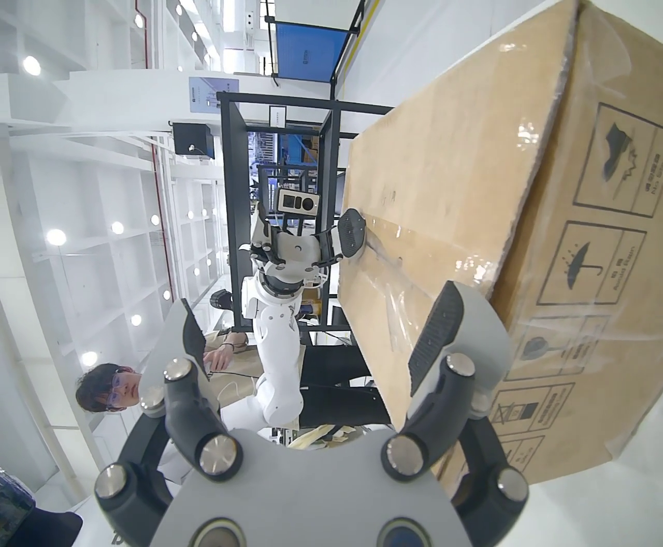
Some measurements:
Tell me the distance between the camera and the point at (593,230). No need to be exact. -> 0.1 m
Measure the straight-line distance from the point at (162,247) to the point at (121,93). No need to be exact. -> 3.0 m
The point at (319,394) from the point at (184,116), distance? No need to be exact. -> 3.6 m
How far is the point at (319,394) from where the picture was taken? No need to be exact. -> 0.9 m
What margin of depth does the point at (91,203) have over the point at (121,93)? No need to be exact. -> 0.7 m
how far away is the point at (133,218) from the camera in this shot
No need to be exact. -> 4.3 m
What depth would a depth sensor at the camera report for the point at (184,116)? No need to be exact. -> 3.0 m
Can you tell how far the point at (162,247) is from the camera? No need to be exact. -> 5.1 m
